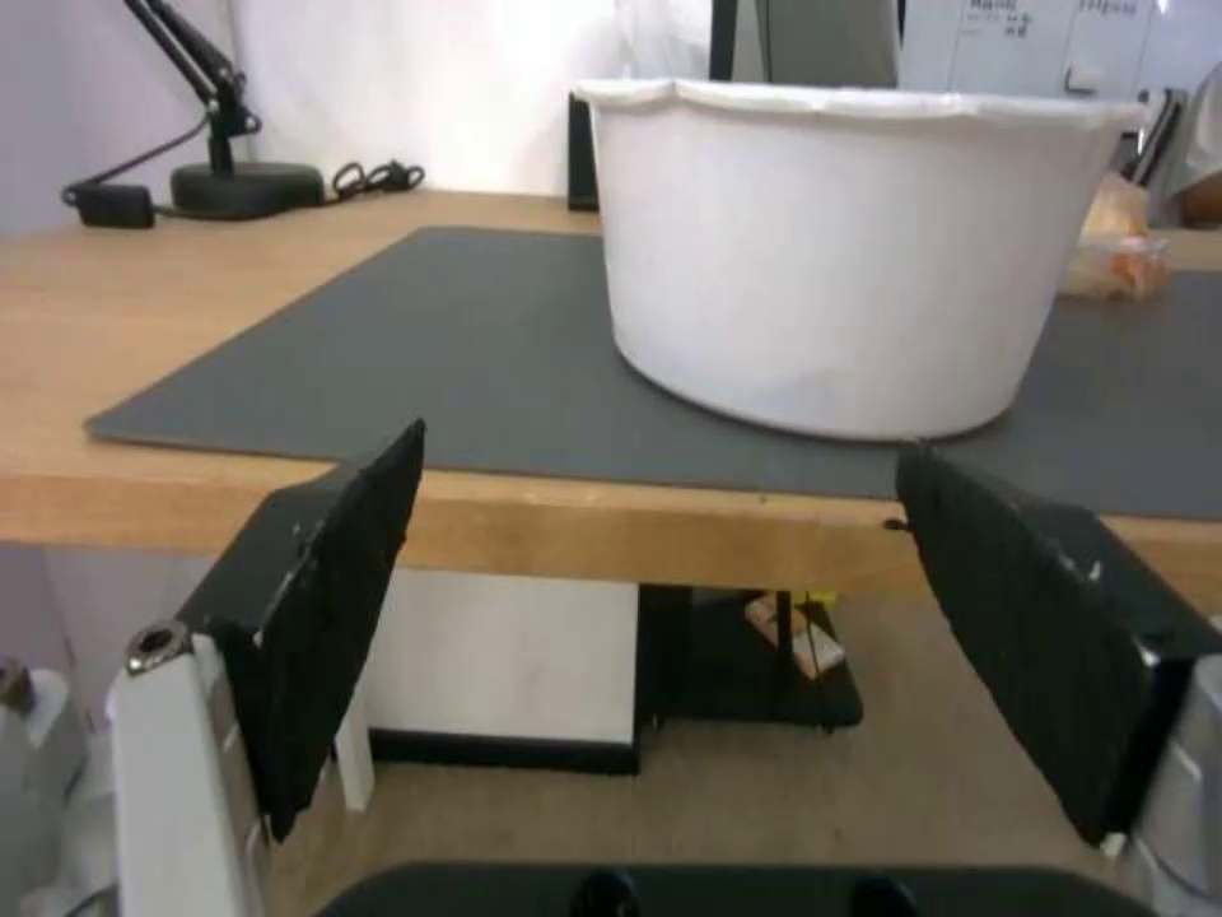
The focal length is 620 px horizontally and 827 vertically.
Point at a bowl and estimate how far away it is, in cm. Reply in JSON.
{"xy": [840, 256], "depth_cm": 20.6}
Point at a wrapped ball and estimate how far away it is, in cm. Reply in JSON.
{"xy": [1116, 242], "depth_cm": 41.8}
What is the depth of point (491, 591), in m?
1.033
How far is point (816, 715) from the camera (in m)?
1.181
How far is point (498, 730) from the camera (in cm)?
111.1
